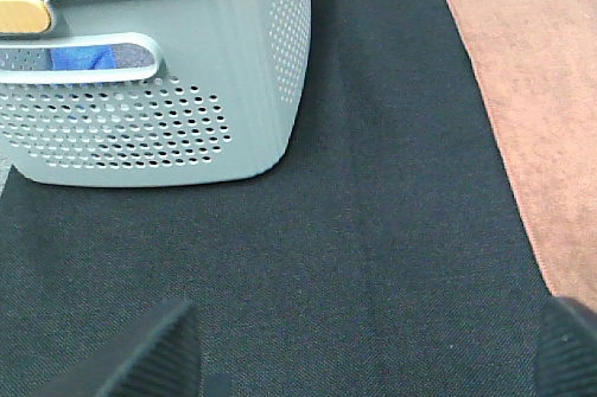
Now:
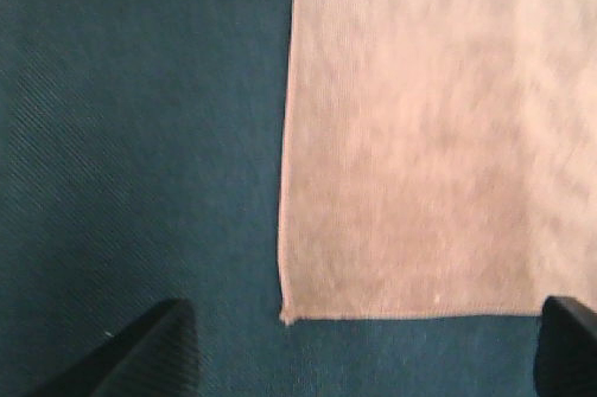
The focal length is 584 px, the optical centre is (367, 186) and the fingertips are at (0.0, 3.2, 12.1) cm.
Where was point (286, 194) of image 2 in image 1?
[536, 245]
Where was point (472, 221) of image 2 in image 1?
out of view
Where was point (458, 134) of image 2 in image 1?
out of view
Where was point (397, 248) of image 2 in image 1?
out of view
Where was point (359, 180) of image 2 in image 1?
[587, 226]
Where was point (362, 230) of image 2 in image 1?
out of view
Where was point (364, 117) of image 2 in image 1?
[574, 187]
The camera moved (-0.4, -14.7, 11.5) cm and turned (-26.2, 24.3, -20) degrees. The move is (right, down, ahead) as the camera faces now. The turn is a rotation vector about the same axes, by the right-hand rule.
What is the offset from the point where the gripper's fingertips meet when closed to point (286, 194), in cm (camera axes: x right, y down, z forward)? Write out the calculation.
In image 1: (536, 245)
Lens distortion: small
With the camera's turn undone = (536, 245) rotated by (26.2, -24.3, 20) degrees = (304, -16)
Shift in y = -16 - 194 = -210 px
Pixels from centre = -16 - 186 = -202 px
Depth = (focal length · move down - pixels from centre · move ahead) / shift = (584 · (-14.7) - (-202) · 11.5) / (-210) = (-8584.8 - (-2323)) / (-210) = -6261.8 / (-210) = 29.8 cm
Right of the camera = (x - centre x) · depth / focal length = (286 - 367) · 29.8 / 584 = -4.1 cm
Down from the camera = (y - centre y) · depth / focal length = (194 - 186) · 29.8 / 584 = 0.4 cm
Offset = (right, down, depth) - fingertips = (-4.1, 0.4, 29.8) - (0.0, 3.2, 12.1) = (-4.1, -2.8, 17.7) cm
Is that point where the fingertips would close? no
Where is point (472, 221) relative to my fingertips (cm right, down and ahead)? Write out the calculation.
In image 1: out of view, so can't triangulate
Depth by eye ≈ 35.4 cm
Right of the camera = (x - centre x) · depth / focal length = (472 - 367) · 35.4 / 584 = 6.4 cm
Down from the camera = (y - centre y) · depth / focal length = (221 - 186) · 35.4 / 584 = 2.1 cm
Offset = (right, down, depth) - fingertips = (6.4, 2.1, 35.4) - (0.0, 3.2, 12.1) = (6.4, -1.1, 23.3) cm
Is that point where the fingertips would close? no
